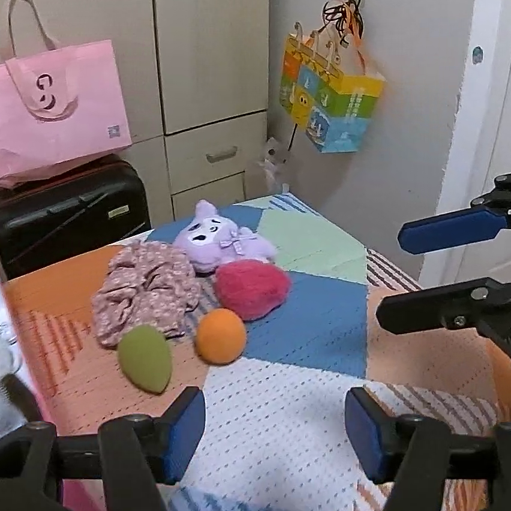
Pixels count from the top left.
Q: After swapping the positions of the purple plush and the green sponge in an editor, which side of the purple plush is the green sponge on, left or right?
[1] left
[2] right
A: [2]
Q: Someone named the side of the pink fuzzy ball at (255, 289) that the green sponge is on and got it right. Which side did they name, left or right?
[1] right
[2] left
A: [2]
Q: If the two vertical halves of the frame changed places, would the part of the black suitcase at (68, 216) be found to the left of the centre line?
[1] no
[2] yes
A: [1]
